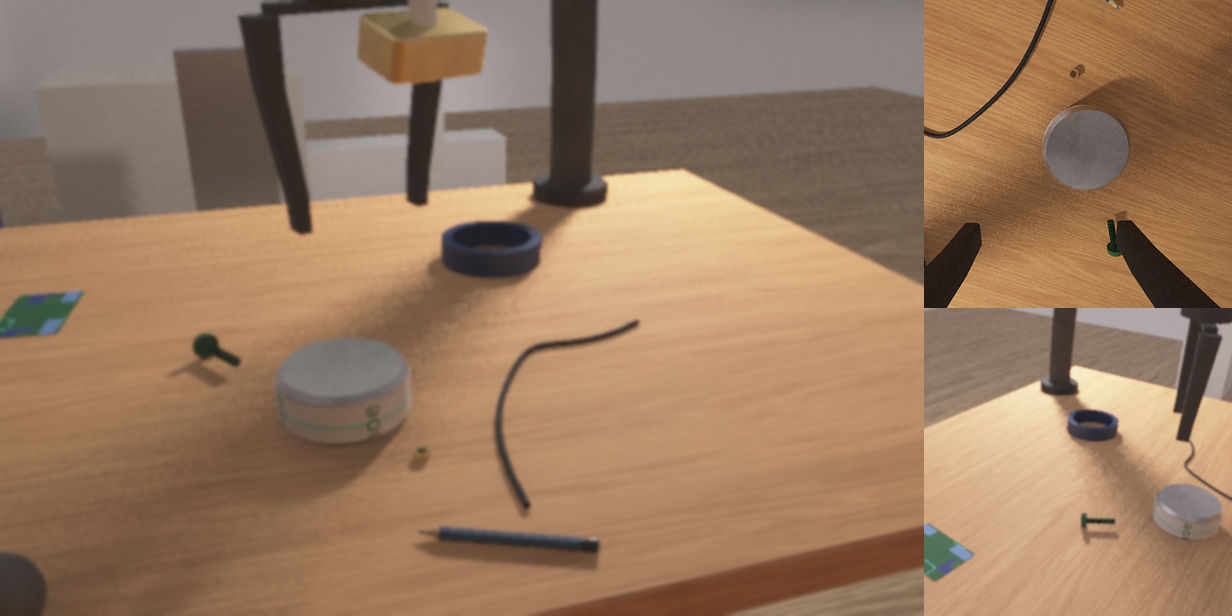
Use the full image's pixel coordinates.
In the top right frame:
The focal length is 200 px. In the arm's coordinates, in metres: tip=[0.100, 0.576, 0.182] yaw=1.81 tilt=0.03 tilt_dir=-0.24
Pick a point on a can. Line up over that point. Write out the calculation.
Can: at (1086, 147)
Going straight down, the gripper lands at: (1049, 166)
Gap right in the picture ≈ 0.035 m
Gap up in the picture ≈ 0.030 m
Picture right, in the arm's axes = (cos(yaw), sin(yaw)) = (cos(1.81), sin(1.81)) = (-0.237, 0.972)
Picture up, in the arm's axes = (-sin(yaw), cos(yaw)) = (-0.972, -0.237)
Move = gap right × picture right + gap up × picture up = 0.035 × (-0.237, 0.972) + 0.030 × (-0.972, -0.237) = (-0.037, 0.027) m
Goal = tip + move = (0.100, 0.576) + (-0.037, 0.027) = (0.063, 0.603) m
Length of the move = √((-0.037)² + 0.027²) = 0.046 m
Lined up before moving (within 0.02 m)? 0.046 ≥ 0.02, so no
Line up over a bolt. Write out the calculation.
Bolt: at (1113, 245)
Going straight down, the gripper lands at: (1049, 166)
Gap right in the picture ≈ 0.075 m
Gap up in the picture ≈ -0.096 m
Picture right, in the arm's axes = (cos(yaw), sin(yaw)) = (cos(1.81), sin(1.81)) = (-0.237, 0.972)
Picture up, in the arm's axes = (-sin(yaw), cos(yaw)) = (-0.972, -0.237)
Move = gap right × picture right + gap up × picture up = 0.075 × (-0.237, 0.972) + (-0.096) × (-0.972, -0.237) = (0.076, 0.096) m
Goal = tip + move = (0.100, 0.576) + (0.076, 0.096) = (0.176, 0.672) m
Length of the move = √(0.076² + 0.096²) = 0.122 m
Lined up before moving (within 0.02 m)? 0.122 ≥ 0.02, so no
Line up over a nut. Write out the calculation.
Nut: at (1076, 72)
Going straight down, the gripper lands at: (1049, 166)
Gap right in the picture ≈ 0.028 m
Gap up in the picture ≈ 0.099 m
Picture right, in the arm's axes = (cos(yaw), sin(yaw)) = (cos(1.81), sin(1.81)) = (-0.237, 0.972)
Picture up, in the arm's axes = (-sin(yaw), cos(yaw)) = (-0.972, -0.237)
Move = gap right × picture right + gap up × picture up = 0.028 × (-0.237, 0.972) + 0.099 × (-0.972, -0.237) = (-0.103, 0.004) m
Goal = tip + move = (0.100, 0.576) + (-0.103, 0.004) = (-0.003, 0.580) m
Length of the move = √((-0.103)² + 0.004²) = 0.103 m
Lined up before moving (within 0.02 m)? 0.103 ≥ 0.02, so no
